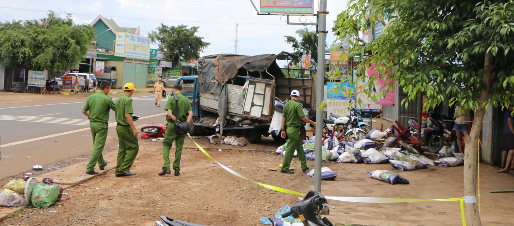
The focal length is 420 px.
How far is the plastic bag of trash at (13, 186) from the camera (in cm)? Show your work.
Edges: (3, 186), (24, 191)
Actual span ≈ 29.4 cm
Apparent span = sqrt((24 - 3)^2 + (191 - 186)^2) = 22 px
Depth = focal length * actual span / apparent span = 420 * 29.4 / 22 = 561.3 cm
